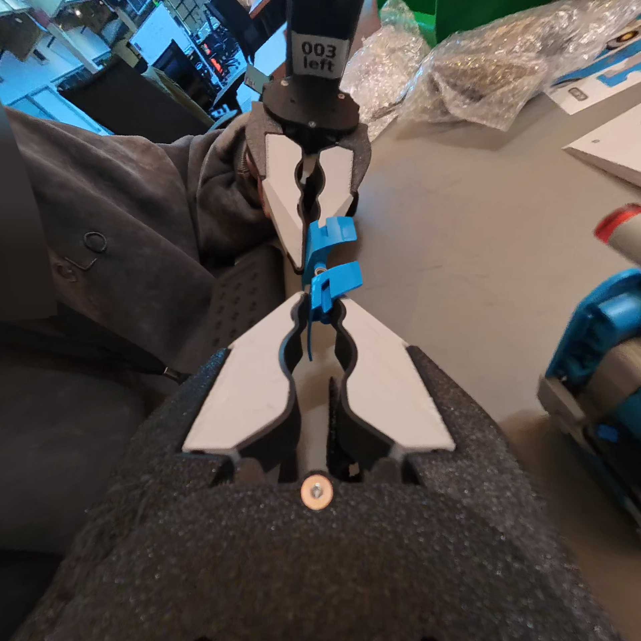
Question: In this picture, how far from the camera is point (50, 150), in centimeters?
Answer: Point (50, 150) sits 26.3 centimeters from the camera.

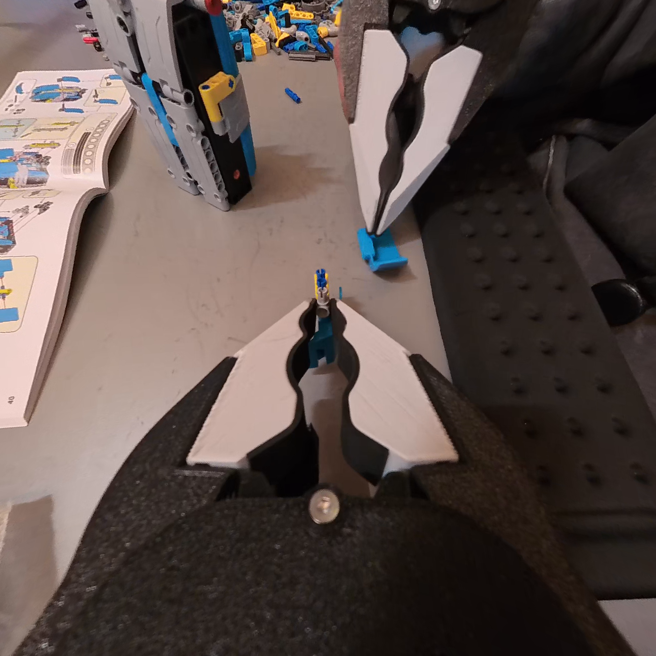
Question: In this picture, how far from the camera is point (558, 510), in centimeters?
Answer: Point (558, 510) sits 12.6 centimeters from the camera.

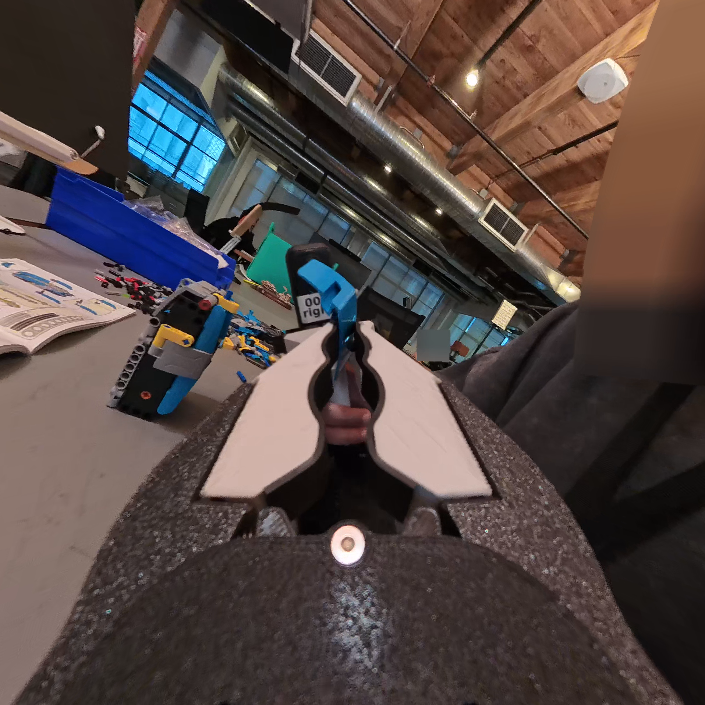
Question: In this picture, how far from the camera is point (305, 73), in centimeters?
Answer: Point (305, 73) sits 301.3 centimeters from the camera.

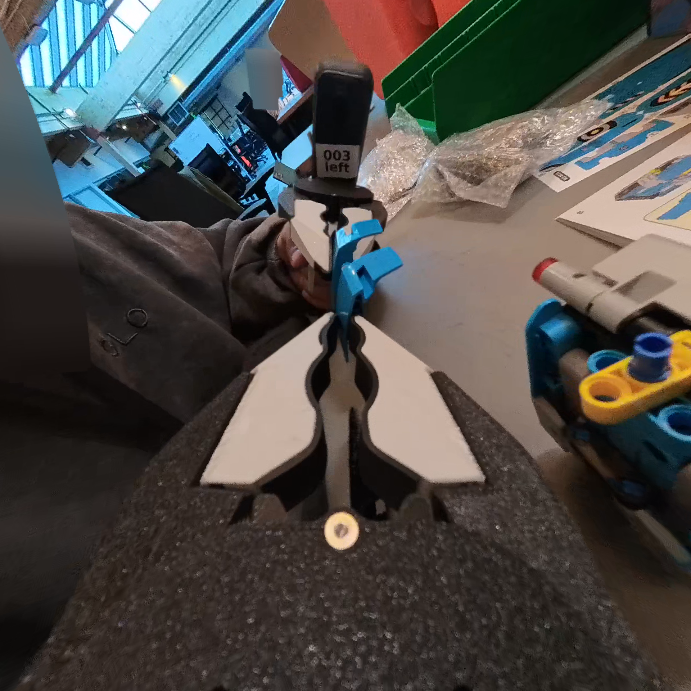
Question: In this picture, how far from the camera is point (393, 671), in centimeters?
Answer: Point (393, 671) sits 3.8 centimeters from the camera.

